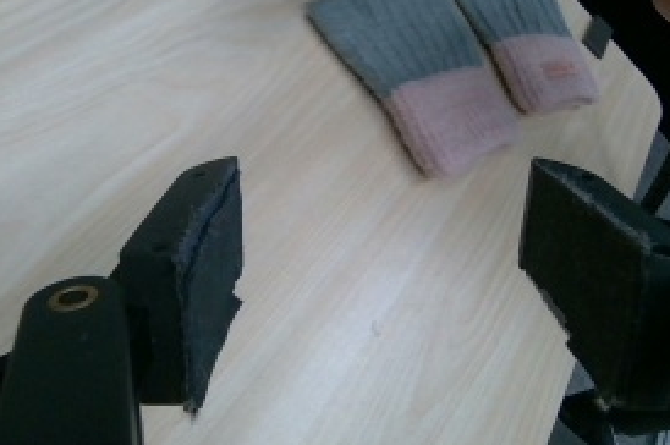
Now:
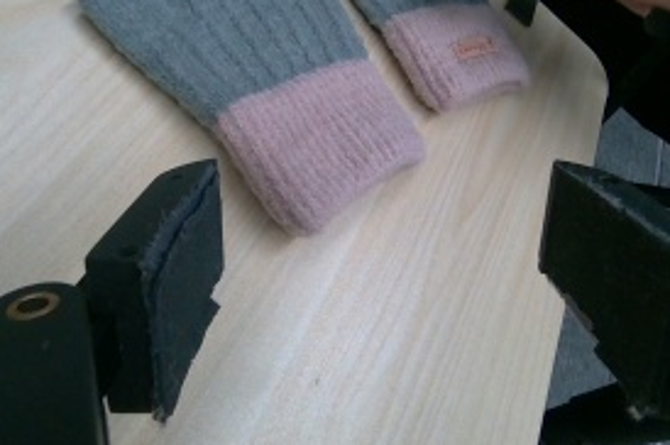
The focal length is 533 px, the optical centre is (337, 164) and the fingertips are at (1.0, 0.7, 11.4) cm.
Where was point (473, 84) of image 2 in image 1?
[556, 95]
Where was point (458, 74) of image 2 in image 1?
[546, 87]
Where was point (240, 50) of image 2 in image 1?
[404, 50]
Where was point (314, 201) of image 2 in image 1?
[449, 155]
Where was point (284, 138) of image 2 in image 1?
[432, 111]
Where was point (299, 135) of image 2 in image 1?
[441, 111]
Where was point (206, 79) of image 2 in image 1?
[384, 67]
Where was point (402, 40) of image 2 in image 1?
[507, 57]
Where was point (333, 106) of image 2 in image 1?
[461, 96]
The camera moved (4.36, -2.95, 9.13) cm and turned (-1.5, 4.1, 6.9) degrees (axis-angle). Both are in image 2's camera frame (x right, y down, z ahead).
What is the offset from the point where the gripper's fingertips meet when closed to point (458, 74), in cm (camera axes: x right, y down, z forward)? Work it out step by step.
Match in image 1: (546, 87)
Lens distortion: small
Without the rotation = (546, 87) rotated by (1.5, -4.1, -6.9) degrees = (493, 53)
Parallax in x = 493 - 458 = 35 px
Pixels from centre = 493 - 337 = 156 px
Depth = (focal length * move right - pixels from centre * move ahead) / parallax = (533 * 4.36 - 156 * 9.13) / 35 = (2323.88 - 1424.28) / 35 = 899.6 / 35 = 25.7 cm
Right of the camera = (x - centre x) * depth / focal length = (458 - 337) * 25.7 / 533 = 5.8 cm
Down from the camera = (y - centre y) * depth / focal length = (74 - 164) * 25.7 / 533 = -4.3 cm
Offset = (right, down, depth) - fingertips = (5.8, -4.3, 25.7) - (1.0, 0.7, 11.4) = (4.8, -5.0, 14.3) cm
Would closing now pinch that exact spot? no
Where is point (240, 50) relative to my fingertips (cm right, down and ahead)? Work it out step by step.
Match in image 1: (404, 50)
Lens distortion: small
Without the rotation = (404, 50) rotated by (1.5, -4.1, -6.9) degrees = (351, 31)
Parallax in x = 351 - 240 = 111 px
Pixels from centre = 351 - 337 = 14 px
Depth = (focal length * move right - pixels from centre * move ahead) / parallax = (533 * 4.36 - 14 * 9.13) / 111 = (2323.88 - 127.82) / 111 = 2196.06 / 111 = 19.8 cm
Right of the camera = (x - centre x) * depth / focal length = (240 - 337) * 19.8 / 533 = -3.6 cm
Down from the camera = (y - centre y) * depth / focal length = (50 - 164) * 19.8 / 533 = -4.2 cm
Offset = (right, down, depth) - fingertips = (-3.6, -4.2, 19.8) - (1.0, 0.7, 11.4) = (-4.6, -4.9, 8.4) cm
Would closing now pinch that exact spot? no
